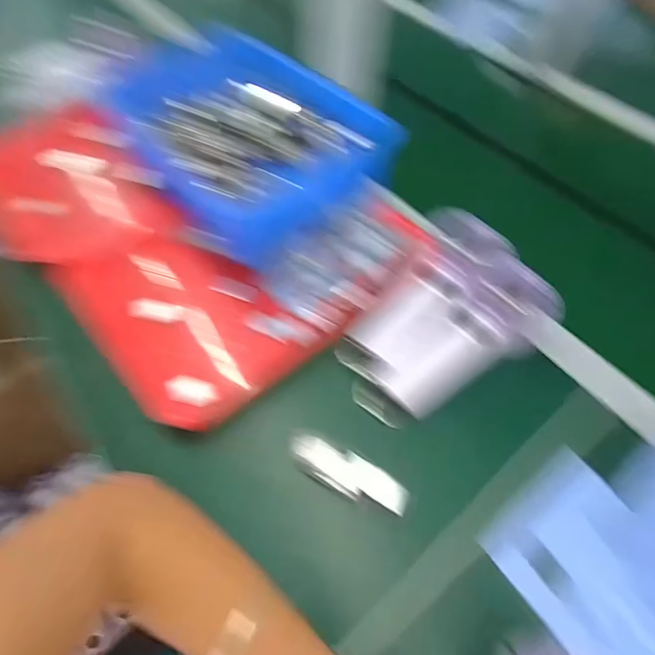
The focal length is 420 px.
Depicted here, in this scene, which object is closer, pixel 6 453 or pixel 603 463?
pixel 603 463

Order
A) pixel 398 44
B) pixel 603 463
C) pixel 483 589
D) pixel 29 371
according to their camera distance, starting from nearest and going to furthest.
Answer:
pixel 483 589 < pixel 603 463 < pixel 29 371 < pixel 398 44

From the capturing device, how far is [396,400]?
1.252ft

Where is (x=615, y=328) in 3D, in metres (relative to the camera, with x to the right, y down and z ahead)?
(0.438, 0.001, 0.635)

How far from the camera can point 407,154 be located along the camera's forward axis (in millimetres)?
808

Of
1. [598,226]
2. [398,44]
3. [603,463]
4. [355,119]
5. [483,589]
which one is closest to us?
[483,589]

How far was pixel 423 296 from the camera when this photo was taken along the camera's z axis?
15.93 inches

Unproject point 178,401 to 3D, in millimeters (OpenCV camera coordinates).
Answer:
(-131, 65, 368)

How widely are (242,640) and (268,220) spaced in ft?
1.243

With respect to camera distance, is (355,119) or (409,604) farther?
(355,119)

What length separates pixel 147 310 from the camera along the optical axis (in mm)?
444

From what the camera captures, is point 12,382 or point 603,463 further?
point 12,382

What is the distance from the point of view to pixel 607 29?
3.120ft

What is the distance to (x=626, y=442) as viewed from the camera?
1.228 ft

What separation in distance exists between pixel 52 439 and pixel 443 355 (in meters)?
0.744

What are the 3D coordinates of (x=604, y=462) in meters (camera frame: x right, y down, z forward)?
(0.245, 0.120, 0.371)

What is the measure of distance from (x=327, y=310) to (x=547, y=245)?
48.3cm

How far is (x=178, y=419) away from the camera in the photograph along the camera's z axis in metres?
0.354

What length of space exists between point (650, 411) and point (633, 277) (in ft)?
1.019

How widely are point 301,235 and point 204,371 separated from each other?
0.183 meters

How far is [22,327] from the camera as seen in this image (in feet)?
2.303

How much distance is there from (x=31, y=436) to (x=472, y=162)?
3.045ft

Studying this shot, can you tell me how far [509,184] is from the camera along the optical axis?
736 millimetres
